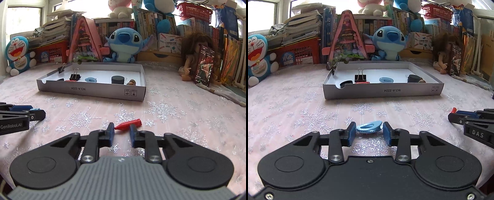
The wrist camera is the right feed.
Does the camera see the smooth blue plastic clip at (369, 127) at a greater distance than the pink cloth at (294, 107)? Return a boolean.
false
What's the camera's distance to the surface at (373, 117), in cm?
Maybe 19.9 cm.
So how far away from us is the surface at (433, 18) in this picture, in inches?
About 20.6 in from the camera.
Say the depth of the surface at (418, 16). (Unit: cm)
51.1 cm.
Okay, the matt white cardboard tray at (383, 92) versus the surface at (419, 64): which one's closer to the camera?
The matt white cardboard tray at (383, 92) sits closer.
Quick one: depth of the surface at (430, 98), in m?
It's roughly 0.261 m from the lens.
